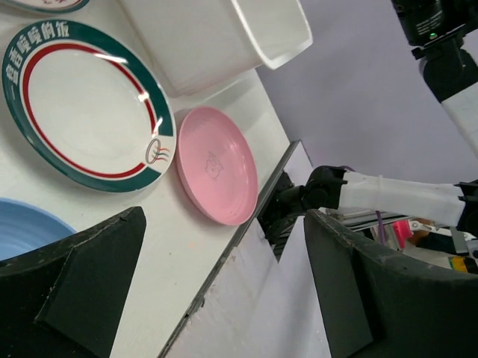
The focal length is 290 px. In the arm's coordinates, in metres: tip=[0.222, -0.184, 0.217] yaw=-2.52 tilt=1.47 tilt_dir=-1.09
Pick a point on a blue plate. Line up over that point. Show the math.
Blue plate: pixel (28, 227)
Where the gripper would land: (48, 267)
Offset right in the image ≈ -0.028 m
Offset up in the image ≈ 0.026 m
Image right, in the arm's axes = (cos(yaw), sin(yaw)) = (cos(-2.52), sin(-2.52)) = (-0.813, -0.582)
Image up, in the arm's axes = (-sin(yaw), cos(yaw)) = (0.582, -0.813)
Move = offset right * image right + offset up * image up = -0.028 * (-0.813, -0.582) + 0.026 * (0.582, -0.813) = (0.038, -0.005) m
New position = tip + move = (0.222, -0.184) + (0.038, -0.005) = (0.260, -0.189) m
Distance to move = sqrt(0.038^2 + (-0.005)^2) = 0.038 m
Lined up already (within 0.02 m)? 0.038 >= 0.02, so no
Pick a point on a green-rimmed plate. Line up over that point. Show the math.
Green-rimmed plate: pixel (87, 104)
Where the gripper would land: (48, 267)
Offset right in the image ≈ -0.017 m (measured in the arm's xy plane; from this camera angle, the point appears right of the landing spot)
Offset up in the image ≈ 0.174 m
Image right, in the arm's axes = (cos(yaw), sin(yaw)) = (cos(-2.52), sin(-2.52)) = (-0.813, -0.582)
Image up, in the arm's axes = (-sin(yaw), cos(yaw)) = (0.582, -0.813)
Move = offset right * image right + offset up * image up = -0.017 * (-0.813, -0.582) + 0.174 * (0.582, -0.813) = (0.115, -0.132) m
New position = tip + move = (0.222, -0.184) + (0.115, -0.132) = (0.337, -0.316) m
Distance to move = sqrt(0.115^2 + (-0.132)^2) = 0.175 m
Lined up already (within 0.02 m)? 0.175 >= 0.02, so no
